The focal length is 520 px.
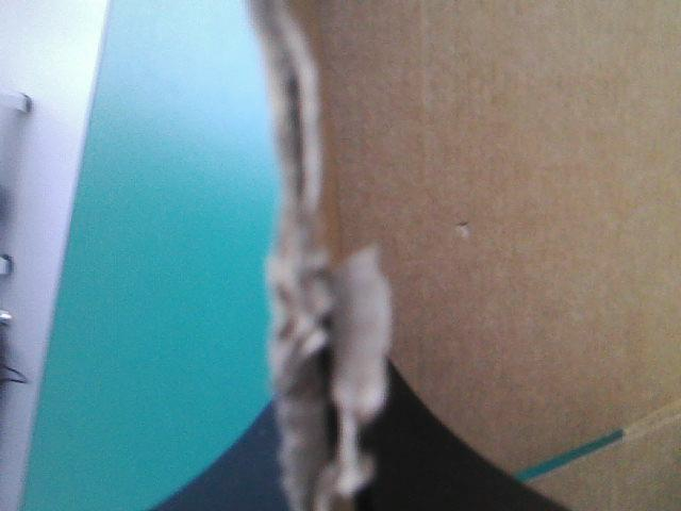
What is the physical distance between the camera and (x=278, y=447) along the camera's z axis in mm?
74

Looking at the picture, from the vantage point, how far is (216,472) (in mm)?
69

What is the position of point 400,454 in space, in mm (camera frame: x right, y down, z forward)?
(9, 30, 71)

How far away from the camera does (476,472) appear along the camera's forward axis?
6.5cm

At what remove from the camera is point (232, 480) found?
0.213 feet

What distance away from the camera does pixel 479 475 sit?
65mm

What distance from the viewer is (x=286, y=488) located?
2.51 inches

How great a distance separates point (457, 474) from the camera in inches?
2.54

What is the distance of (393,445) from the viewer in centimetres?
7.3

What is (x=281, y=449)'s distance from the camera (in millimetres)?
73
